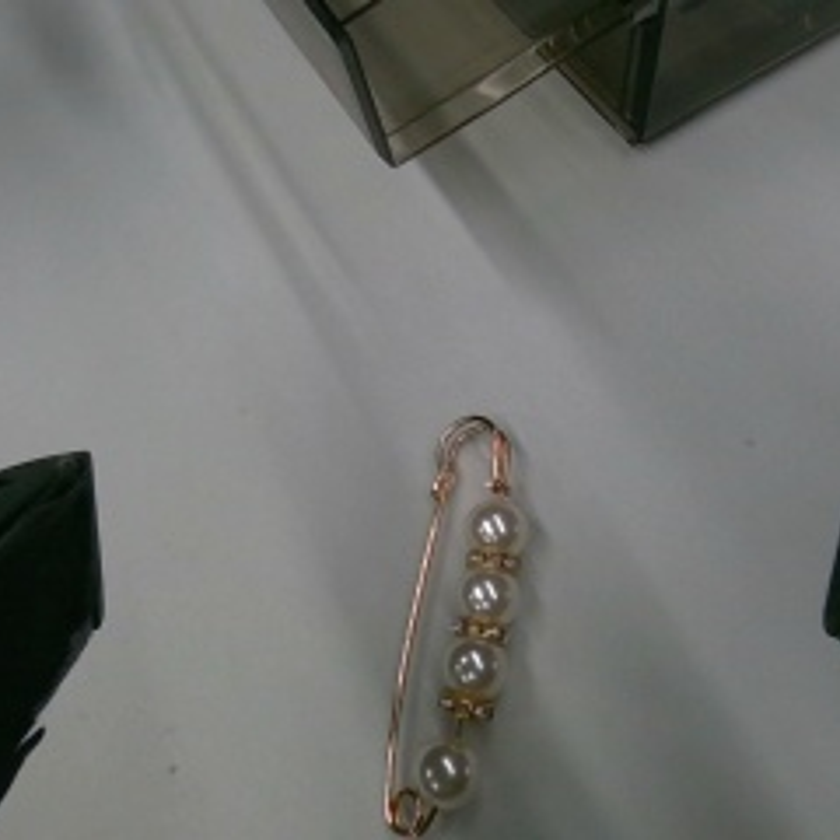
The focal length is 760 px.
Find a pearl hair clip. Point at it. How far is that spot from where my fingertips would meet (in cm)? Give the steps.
Where the fingertips would meet: pixel (443, 464), depth ~ 11.2 cm
Pearl hair clip: pixel (495, 519), depth ~ 14.7 cm
Forward = object depth - fingertip depth = 14.7 - 11.2 = 3.5 cm
Right of the fingertips ~ 1.3 cm
Down from the fingertips ~ 1.3 cm
Distance = sqrt(forward**2 + right**2 + down**2) = sqrt(3.5**2 + 1.3**2 + 1.3**2) = 4.0 cm
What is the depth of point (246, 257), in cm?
18.6
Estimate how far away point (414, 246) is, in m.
0.177
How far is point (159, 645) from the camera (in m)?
0.154
